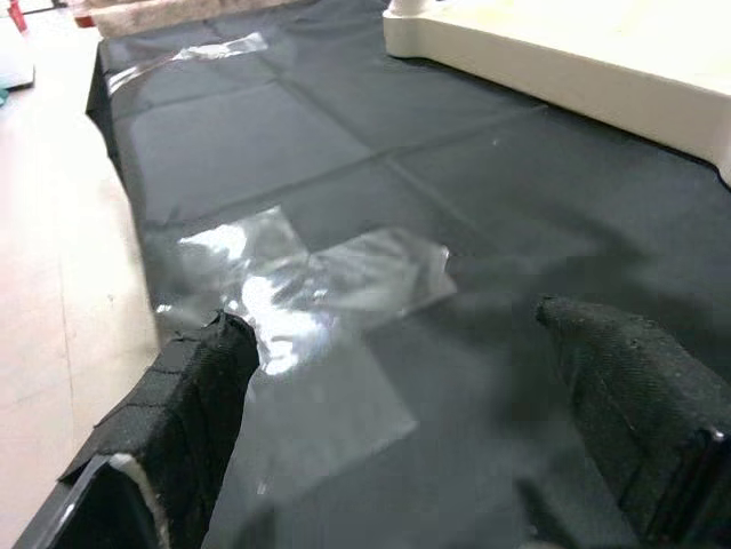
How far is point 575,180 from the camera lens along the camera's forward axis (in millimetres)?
251

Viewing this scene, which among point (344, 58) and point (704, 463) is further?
point (344, 58)

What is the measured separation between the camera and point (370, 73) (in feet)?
1.362

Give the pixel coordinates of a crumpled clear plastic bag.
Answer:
(310, 287)

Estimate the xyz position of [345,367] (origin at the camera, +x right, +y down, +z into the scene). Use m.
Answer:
(-0.009, 0.035, 0.170)

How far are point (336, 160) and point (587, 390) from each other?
0.785ft

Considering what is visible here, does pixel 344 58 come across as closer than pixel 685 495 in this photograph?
No

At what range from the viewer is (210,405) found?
0.257 feet

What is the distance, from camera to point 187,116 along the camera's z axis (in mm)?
382

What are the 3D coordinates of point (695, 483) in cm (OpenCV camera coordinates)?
(4.3, 2.8, 6.1)

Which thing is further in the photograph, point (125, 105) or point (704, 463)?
point (125, 105)

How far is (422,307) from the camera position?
19.0cm

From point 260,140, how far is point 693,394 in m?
0.314

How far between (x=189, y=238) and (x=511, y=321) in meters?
0.168

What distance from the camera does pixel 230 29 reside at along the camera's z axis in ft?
1.997

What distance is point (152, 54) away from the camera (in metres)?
0.548

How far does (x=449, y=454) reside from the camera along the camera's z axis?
0.141m

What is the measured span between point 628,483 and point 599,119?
0.287 meters
